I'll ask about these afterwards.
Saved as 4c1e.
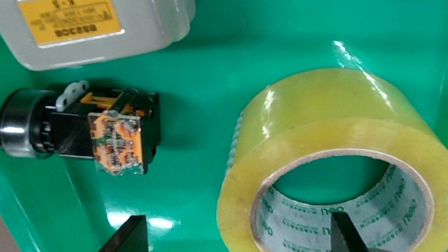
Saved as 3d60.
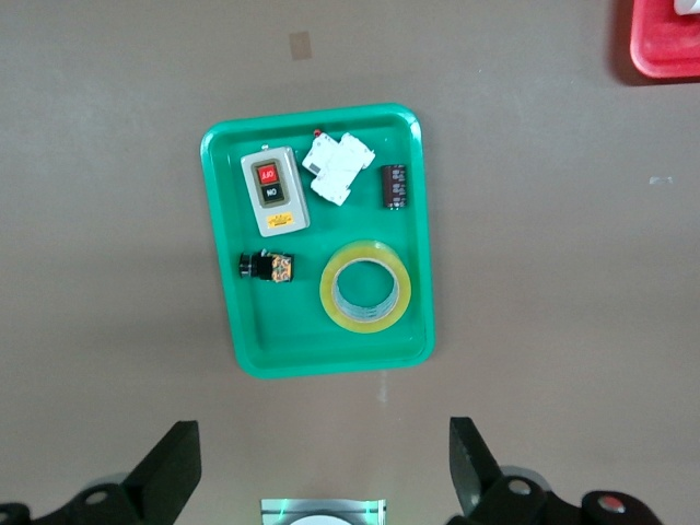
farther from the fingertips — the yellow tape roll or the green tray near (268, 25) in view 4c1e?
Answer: the green tray
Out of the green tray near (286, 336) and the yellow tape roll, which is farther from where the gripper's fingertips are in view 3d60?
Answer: the green tray
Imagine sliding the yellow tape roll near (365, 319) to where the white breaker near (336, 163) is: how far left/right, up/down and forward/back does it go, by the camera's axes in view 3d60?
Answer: left: 36 millimeters, up: 188 millimeters, back: 37 millimeters
